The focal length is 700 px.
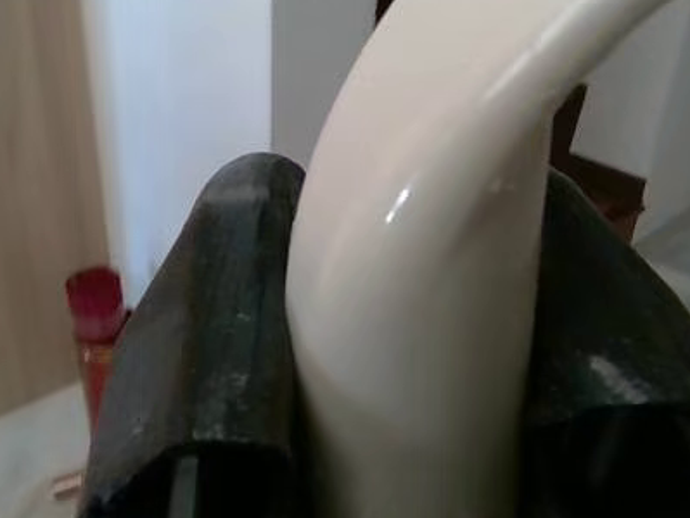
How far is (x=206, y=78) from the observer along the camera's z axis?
766mm

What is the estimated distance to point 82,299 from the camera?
0.934m

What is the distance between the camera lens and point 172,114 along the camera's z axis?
0.843 m

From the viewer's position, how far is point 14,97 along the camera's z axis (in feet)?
2.913

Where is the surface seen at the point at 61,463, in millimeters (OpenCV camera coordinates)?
(-418, 300, 1039)

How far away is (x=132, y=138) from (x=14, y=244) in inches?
9.27

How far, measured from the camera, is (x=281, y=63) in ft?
2.224

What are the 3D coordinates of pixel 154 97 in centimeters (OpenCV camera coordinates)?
(-24.2, -20.6, 86.3)

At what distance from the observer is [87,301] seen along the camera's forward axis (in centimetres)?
93.4

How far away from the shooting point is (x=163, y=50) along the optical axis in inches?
31.88

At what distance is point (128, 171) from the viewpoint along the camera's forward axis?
0.994 m

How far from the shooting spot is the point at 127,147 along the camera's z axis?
973 millimetres

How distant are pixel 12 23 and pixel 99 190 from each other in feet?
0.938

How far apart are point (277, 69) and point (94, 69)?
1.314 feet

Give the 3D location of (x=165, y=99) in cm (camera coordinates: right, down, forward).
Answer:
(-22.3, -19.8, 84.1)
